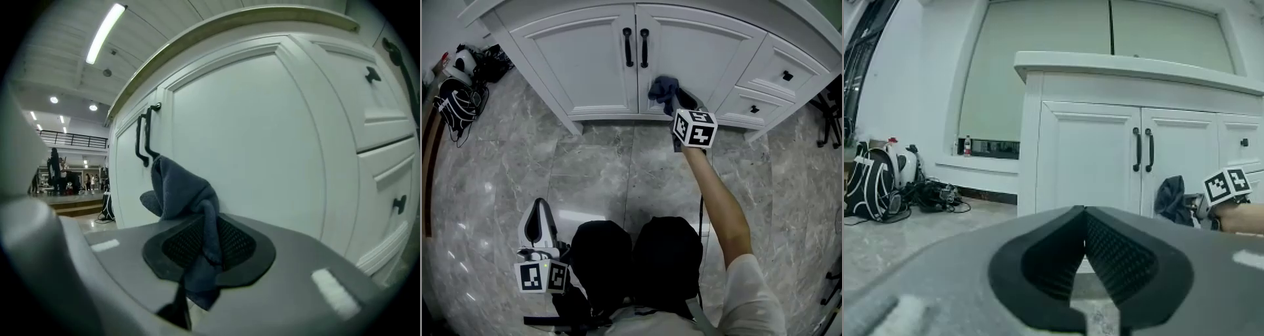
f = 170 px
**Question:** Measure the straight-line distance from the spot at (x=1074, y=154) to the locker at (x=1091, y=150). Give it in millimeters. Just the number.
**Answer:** 46

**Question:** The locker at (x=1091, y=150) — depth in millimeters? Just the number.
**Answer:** 438

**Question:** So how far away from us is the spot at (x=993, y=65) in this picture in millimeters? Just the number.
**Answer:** 1655

